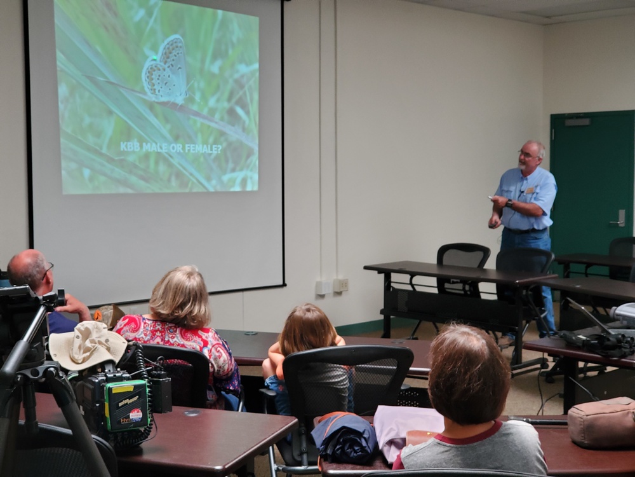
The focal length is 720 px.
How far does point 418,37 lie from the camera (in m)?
7.12

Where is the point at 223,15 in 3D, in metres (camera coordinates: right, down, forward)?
(-0.73, -1.72, 5.60)

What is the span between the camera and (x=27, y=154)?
4.71 m

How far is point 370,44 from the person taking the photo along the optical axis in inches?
266

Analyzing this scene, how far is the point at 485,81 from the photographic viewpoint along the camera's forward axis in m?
7.76

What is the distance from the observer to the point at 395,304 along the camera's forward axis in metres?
6.22

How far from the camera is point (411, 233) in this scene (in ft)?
23.8

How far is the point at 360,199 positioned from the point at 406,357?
13.8ft

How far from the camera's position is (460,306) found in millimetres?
5695

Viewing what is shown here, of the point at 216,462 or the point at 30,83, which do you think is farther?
the point at 30,83

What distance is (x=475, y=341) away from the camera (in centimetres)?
172

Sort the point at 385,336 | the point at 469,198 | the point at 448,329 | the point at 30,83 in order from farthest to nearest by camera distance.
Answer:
the point at 469,198
the point at 385,336
the point at 30,83
the point at 448,329

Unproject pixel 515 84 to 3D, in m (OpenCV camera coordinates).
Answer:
(2.21, -1.72, 8.10)

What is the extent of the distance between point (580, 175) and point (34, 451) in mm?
7622

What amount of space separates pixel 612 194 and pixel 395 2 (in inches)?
127

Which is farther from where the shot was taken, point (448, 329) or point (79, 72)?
point (79, 72)

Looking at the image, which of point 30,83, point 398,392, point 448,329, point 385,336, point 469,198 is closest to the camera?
point 448,329

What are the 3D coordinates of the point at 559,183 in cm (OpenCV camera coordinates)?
(281, -64, 841)

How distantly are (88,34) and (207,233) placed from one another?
5.60 feet

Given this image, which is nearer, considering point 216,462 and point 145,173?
point 216,462

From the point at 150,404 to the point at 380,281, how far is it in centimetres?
519

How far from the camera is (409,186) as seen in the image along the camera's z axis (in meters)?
7.20

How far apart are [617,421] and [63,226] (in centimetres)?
386
